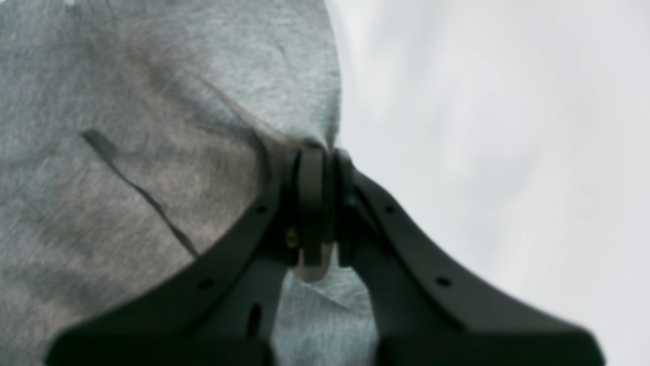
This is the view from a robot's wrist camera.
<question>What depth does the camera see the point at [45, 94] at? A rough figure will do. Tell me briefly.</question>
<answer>5 inches from the camera.</answer>
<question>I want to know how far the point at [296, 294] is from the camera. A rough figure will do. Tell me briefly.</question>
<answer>About 6 inches from the camera.</answer>
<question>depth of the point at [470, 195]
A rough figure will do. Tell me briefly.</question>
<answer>The camera is 7 inches from the point at [470, 195].</answer>
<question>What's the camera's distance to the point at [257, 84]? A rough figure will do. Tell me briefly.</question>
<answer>Approximately 5 inches.</answer>
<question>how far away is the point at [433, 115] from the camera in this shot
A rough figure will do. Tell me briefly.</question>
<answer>Depth: 7 inches.</answer>
